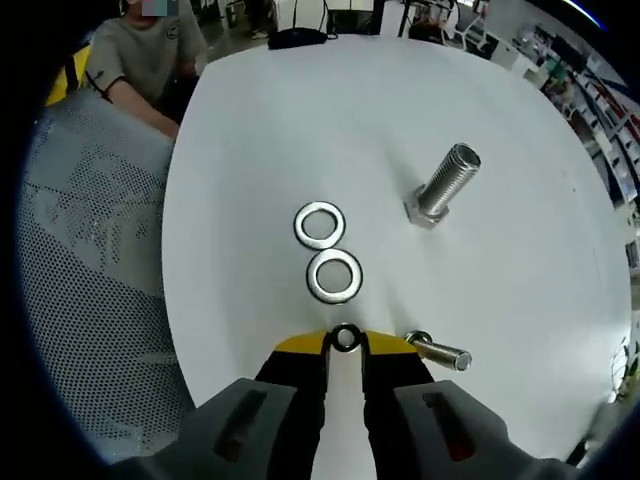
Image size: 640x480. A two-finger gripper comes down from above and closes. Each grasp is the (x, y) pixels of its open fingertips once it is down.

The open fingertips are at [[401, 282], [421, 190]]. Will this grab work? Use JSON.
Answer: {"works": false, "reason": "finger_hits_object"}

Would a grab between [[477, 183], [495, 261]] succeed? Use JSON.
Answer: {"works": false, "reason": "misses"}

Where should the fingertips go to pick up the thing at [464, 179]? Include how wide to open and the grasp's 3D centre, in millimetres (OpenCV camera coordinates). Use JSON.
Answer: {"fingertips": [[417, 165], [467, 209]], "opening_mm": 42, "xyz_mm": [65, -32, 117]}

